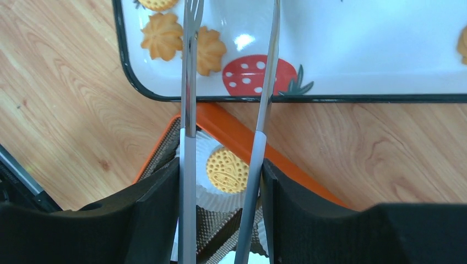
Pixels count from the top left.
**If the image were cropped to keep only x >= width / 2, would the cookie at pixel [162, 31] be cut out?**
yes

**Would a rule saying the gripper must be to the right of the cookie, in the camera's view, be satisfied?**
yes

